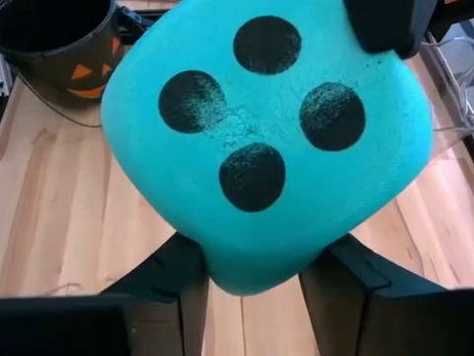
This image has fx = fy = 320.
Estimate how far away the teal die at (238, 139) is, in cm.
8.3
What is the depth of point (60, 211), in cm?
44.3
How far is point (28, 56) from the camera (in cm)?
38.9
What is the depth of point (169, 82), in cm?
8.3
